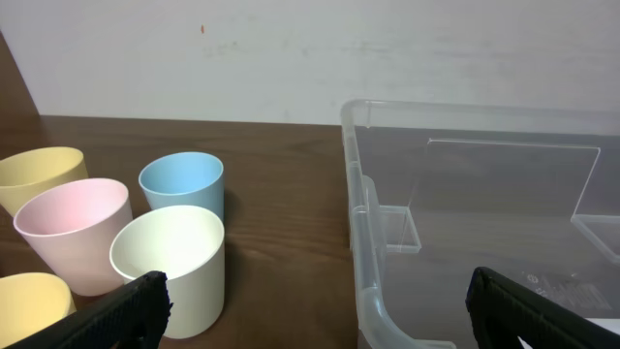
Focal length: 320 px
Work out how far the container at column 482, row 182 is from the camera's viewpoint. about 367 mm
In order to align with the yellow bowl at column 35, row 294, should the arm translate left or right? left
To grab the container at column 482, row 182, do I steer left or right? right
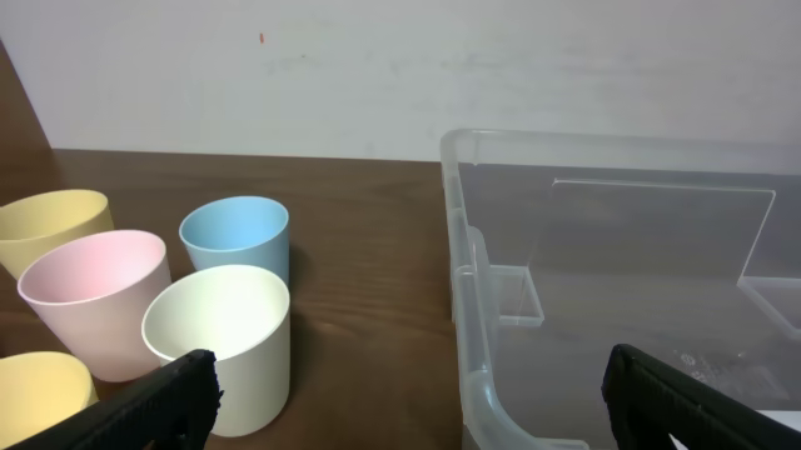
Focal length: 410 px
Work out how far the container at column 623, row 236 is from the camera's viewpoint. about 368 mm
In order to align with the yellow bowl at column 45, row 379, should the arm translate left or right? left
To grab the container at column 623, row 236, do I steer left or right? right
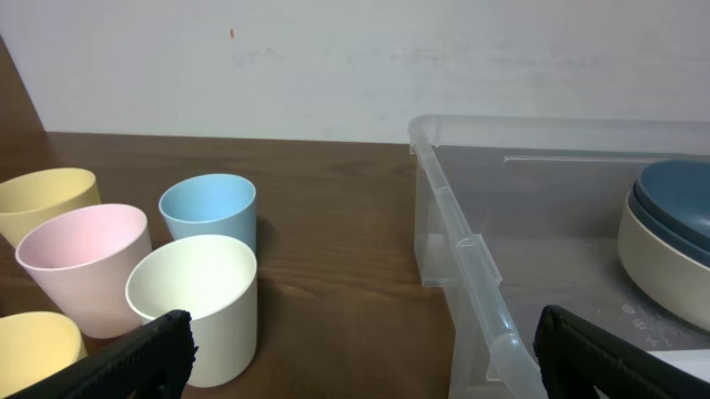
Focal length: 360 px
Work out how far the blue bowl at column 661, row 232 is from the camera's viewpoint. about 273 mm
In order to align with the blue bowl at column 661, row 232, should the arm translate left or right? right
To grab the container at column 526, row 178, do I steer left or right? right
